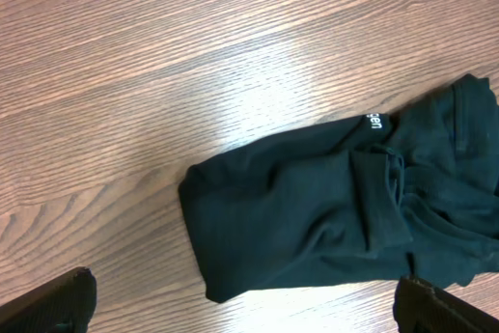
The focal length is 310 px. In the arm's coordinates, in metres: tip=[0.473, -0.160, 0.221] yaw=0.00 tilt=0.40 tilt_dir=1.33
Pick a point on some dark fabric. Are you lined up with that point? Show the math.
Dark fabric: pixel (352, 201)
Where the gripper would land: (224, 197)
Error right in the image: about 0.114 m
Error up in the image: about -0.001 m
Image right, in the arm's axes = (cos(yaw), sin(yaw)) = (cos(0.00), sin(0.00)) = (1.000, 0.000)
Image up, in the arm's axes = (-sin(yaw), cos(yaw)) = (0.000, 1.000)
Move = error right * image right + error up * image up = 0.114 * (1.000, 0.000) + (-0.001) * (0.000, 1.000) = (0.114, -0.001) m
Target = tip + move = (0.473, -0.160) + (0.114, -0.001) = (0.587, -0.161) m
Length of the move = sqrt(0.114^2 + (-0.001)^2) = 0.114 m
Lined up (within 0.02 m)? 0.114 >= 0.02, so no
